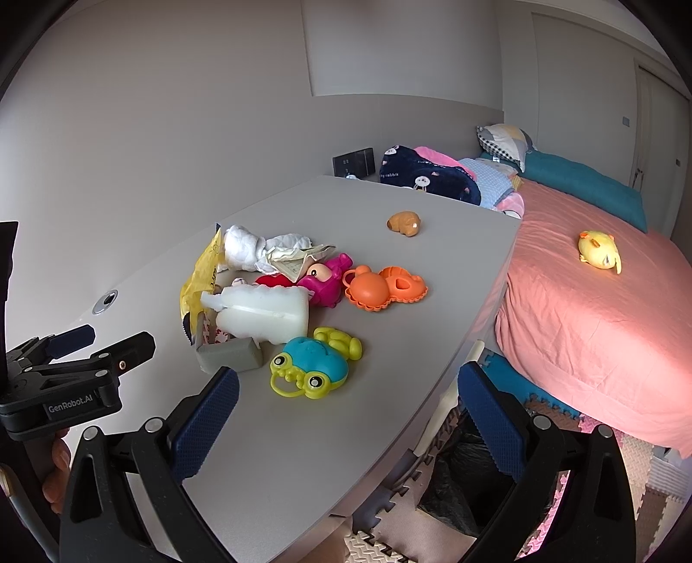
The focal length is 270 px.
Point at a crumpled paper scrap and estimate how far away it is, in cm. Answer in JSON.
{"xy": [299, 258], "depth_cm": 26.5}
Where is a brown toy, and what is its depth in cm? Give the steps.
Location: (405, 223)
Endpoints: (390, 216), (420, 228)
Span in the image = sqrt((420 - 390)**2 + (228 - 216)**2) = 32 px
True span ~ 4.5 cm
Depth = focal length * true span / span in the image = 270 * 4.5 / 32 = 38.0 cm
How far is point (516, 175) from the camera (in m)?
1.329
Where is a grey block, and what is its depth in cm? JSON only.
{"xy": [229, 357], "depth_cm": 19.7}
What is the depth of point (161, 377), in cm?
20.8
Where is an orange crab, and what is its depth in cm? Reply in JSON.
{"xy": [381, 290], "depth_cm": 24.2}
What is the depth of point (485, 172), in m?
0.933
